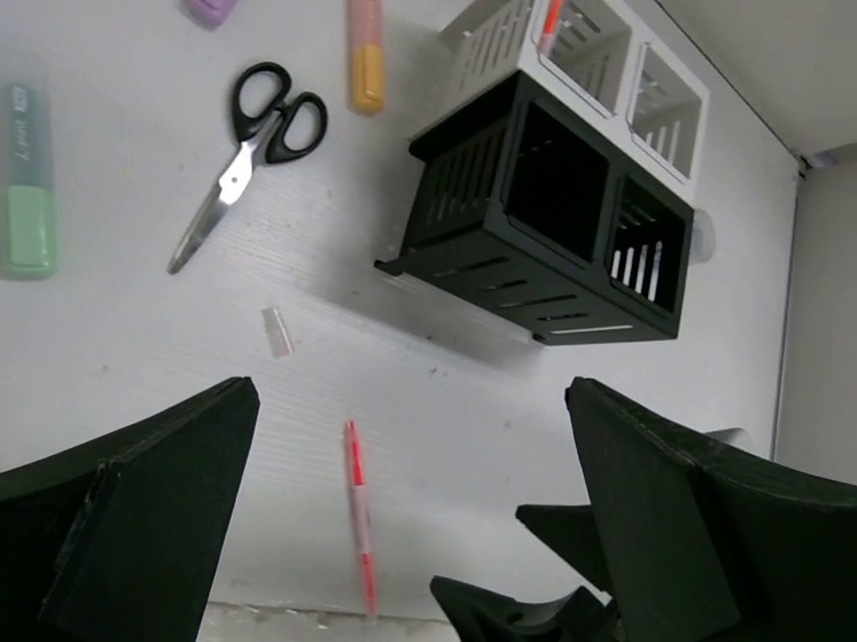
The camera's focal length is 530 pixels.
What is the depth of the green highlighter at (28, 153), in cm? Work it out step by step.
True span ≈ 10.2 cm
Edges: (28, 84), (28, 278)
Span in pixels = 278 - 84 = 194 px
Depth = focal length · true span / span in pixels = 530 · 10.2 / 194 = 27.9 cm
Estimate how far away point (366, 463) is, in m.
0.38
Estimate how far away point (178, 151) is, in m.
0.32
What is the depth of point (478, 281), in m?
0.36
